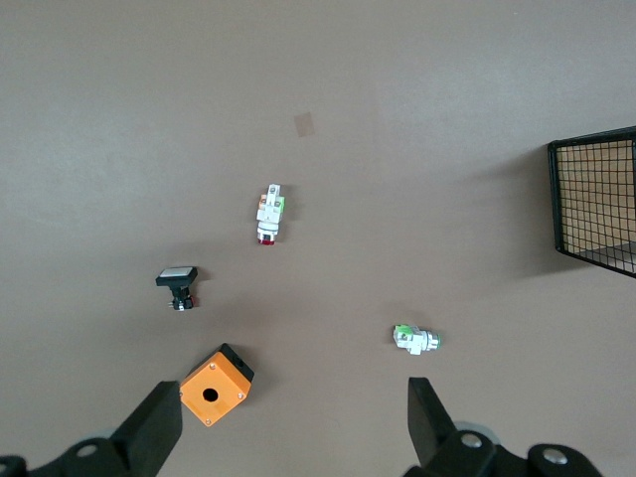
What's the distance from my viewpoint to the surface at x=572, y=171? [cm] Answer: 50.0
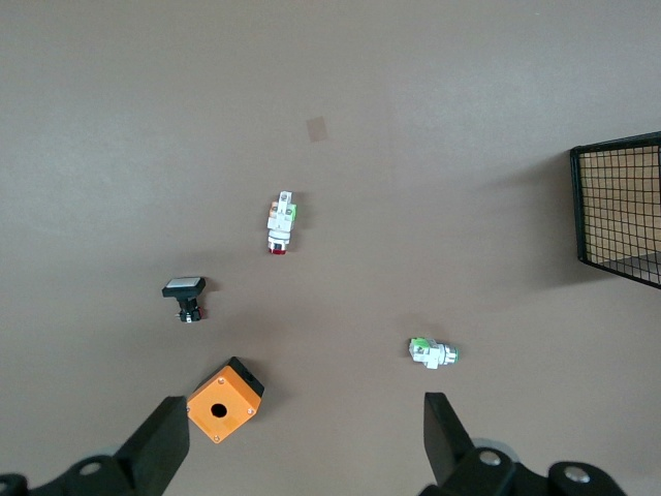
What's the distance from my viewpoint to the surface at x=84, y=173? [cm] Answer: 53.8
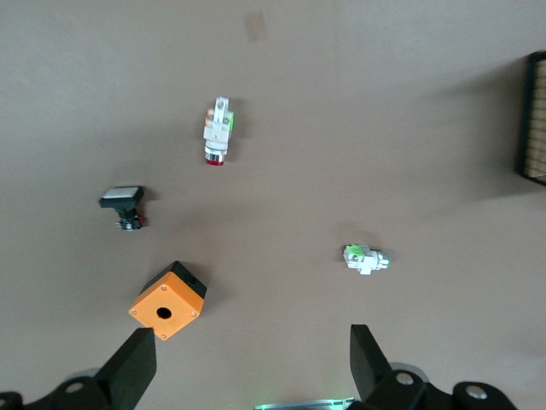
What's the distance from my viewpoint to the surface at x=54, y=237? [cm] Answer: 49.0
